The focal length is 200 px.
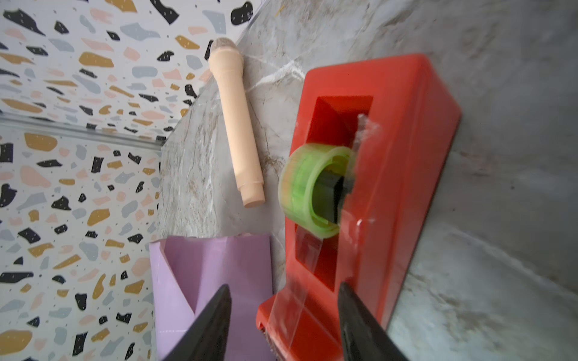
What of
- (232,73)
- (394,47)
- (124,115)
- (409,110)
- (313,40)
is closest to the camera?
(409,110)

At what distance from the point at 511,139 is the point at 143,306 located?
947 millimetres

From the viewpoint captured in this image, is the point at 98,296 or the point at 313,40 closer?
the point at 313,40

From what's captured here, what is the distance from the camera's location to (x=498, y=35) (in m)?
0.102

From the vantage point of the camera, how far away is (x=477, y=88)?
0.348 ft

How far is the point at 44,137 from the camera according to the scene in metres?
0.609

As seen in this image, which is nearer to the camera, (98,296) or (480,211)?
(480,211)

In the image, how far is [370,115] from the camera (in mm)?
78

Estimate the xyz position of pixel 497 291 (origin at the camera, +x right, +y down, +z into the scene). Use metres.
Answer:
(0.100, 0.050, 0.095)

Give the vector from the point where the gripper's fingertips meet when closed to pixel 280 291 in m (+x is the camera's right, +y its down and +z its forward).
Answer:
(-0.002, 0.014, 0.028)

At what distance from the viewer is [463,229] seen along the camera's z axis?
0.348 feet

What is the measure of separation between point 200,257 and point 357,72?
0.182 metres

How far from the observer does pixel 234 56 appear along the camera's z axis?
0.280 m

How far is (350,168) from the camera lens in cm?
8.2

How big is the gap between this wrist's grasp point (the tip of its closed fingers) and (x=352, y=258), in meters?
0.036

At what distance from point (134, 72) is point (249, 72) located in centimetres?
33.0

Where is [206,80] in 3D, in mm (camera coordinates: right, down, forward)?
(-186, -219, 480)

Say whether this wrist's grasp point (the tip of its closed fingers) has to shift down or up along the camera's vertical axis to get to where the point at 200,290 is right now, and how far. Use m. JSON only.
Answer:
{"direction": "down", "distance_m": 0.040}

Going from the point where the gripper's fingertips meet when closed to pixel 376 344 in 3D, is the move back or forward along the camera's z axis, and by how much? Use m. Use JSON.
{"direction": "back", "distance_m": 0.034}

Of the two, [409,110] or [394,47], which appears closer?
[409,110]

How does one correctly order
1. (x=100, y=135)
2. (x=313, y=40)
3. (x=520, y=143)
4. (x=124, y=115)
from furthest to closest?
1. (x=100, y=135)
2. (x=124, y=115)
3. (x=313, y=40)
4. (x=520, y=143)

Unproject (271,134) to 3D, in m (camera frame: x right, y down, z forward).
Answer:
(-0.016, -0.049, 0.241)

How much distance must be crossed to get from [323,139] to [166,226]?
62.6 centimetres

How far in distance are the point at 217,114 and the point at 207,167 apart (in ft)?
0.312

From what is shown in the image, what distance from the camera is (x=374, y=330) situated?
6.6 cm

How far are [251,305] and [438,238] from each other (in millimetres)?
159

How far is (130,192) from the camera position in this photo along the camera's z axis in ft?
2.374
